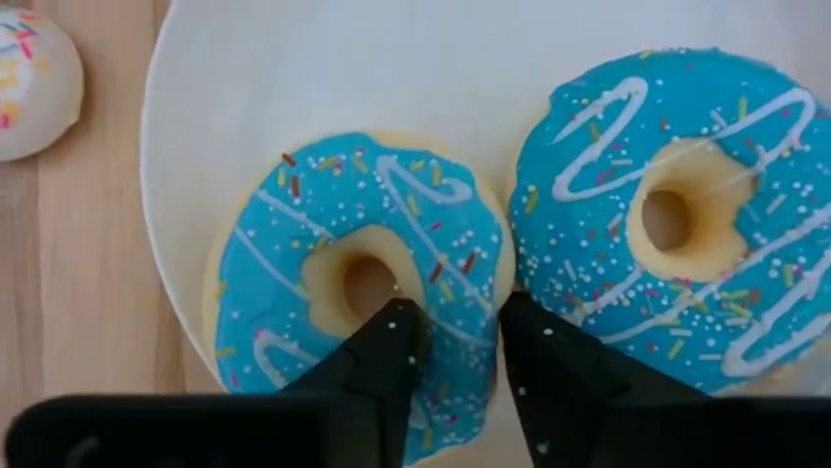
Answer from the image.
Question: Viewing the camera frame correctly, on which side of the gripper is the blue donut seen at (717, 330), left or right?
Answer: right

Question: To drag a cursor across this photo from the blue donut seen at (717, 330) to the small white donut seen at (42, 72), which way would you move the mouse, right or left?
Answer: left

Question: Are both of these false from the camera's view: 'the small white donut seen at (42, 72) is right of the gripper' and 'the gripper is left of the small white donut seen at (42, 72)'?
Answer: yes

